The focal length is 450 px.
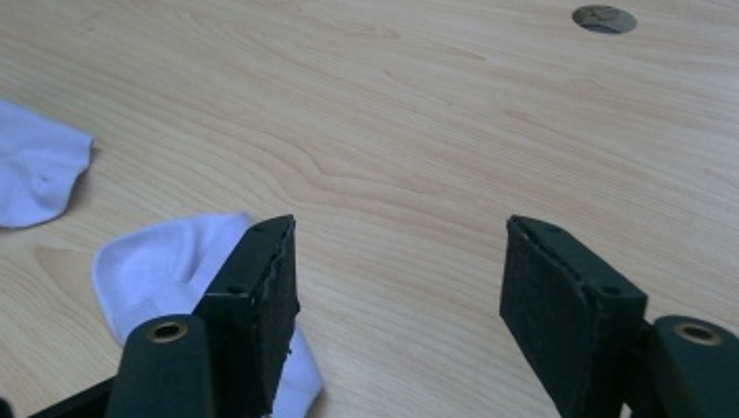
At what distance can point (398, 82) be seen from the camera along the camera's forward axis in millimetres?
323

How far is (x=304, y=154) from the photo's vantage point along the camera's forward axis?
27.5 cm

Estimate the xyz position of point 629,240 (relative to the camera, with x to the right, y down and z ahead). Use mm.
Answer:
(129, 16, 226)

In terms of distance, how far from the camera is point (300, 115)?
301mm

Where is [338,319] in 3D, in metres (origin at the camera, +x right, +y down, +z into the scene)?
(-0.014, 0.049, 0.201)

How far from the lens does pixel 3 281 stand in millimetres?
220

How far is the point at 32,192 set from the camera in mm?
247

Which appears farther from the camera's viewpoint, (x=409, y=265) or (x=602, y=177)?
(x=602, y=177)

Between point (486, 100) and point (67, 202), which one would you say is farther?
point (486, 100)

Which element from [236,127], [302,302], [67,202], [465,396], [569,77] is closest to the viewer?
[465,396]

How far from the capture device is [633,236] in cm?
22.7

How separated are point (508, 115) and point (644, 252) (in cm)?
11.8

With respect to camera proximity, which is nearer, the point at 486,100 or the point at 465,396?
the point at 465,396

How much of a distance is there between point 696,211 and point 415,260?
0.150m

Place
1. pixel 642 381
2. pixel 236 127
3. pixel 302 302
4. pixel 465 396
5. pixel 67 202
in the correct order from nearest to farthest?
pixel 642 381
pixel 465 396
pixel 302 302
pixel 67 202
pixel 236 127

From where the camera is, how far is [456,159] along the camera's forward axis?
26.8 cm

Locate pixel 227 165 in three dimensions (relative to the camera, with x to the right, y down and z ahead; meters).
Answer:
(-0.085, -0.026, 0.271)

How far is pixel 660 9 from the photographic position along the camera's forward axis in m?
0.382

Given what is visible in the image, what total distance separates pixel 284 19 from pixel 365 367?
1.032ft

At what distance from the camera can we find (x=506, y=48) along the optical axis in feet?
1.141

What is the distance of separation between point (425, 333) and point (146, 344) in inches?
5.84

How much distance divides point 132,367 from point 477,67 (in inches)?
12.58

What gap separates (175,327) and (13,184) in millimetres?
256
